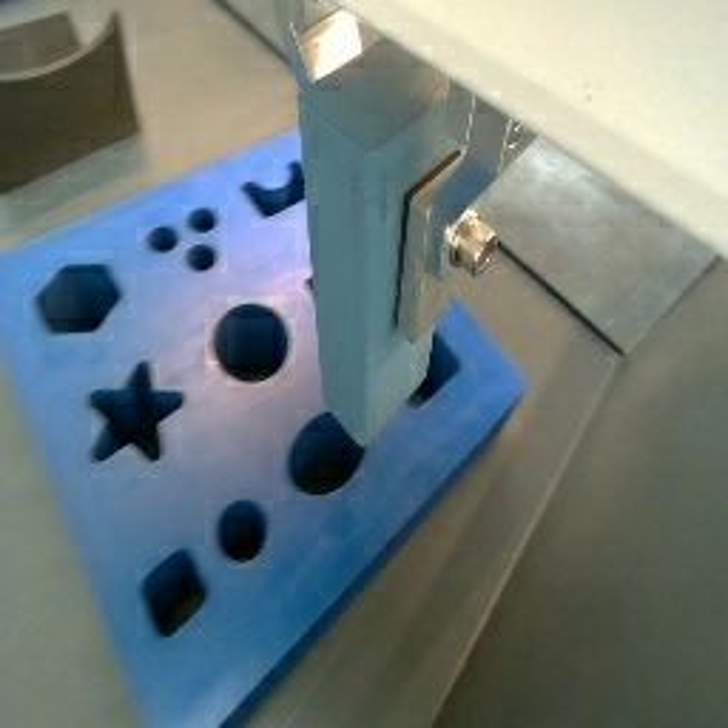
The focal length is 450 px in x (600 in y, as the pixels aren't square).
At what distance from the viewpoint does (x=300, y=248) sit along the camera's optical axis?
28.8cm

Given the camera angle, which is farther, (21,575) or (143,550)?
(21,575)

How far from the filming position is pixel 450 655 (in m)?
0.236

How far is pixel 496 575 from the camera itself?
0.852 feet

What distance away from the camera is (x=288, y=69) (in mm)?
483

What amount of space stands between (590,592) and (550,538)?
5.7cm

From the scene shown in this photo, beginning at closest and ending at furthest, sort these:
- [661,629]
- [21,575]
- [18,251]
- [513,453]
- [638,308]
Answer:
1. [661,629]
2. [21,575]
3. [18,251]
4. [513,453]
5. [638,308]

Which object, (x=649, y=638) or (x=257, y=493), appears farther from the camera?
(x=257, y=493)

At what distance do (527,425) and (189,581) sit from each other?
22.9 cm

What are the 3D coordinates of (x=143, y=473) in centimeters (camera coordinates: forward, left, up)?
(20.5, 9.8, -3.7)

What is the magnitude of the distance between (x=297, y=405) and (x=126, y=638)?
0.107 m

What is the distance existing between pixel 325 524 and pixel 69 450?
0.121 m

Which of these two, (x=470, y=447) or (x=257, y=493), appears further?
(x=470, y=447)

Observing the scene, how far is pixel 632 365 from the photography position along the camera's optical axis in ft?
1.075

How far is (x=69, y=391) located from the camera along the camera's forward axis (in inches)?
8.58

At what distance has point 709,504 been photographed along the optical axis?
0.178m

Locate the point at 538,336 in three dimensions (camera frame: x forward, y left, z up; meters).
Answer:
(0.354, -0.146, 0.018)

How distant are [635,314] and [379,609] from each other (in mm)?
270

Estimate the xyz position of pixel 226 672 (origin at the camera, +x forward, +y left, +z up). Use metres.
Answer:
(0.174, 0.051, -0.090)

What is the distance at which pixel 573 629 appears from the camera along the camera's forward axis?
0.191 meters

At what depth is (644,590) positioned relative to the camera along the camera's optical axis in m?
0.175

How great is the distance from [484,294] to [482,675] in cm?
22.2

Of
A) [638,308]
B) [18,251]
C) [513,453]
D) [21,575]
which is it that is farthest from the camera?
[638,308]
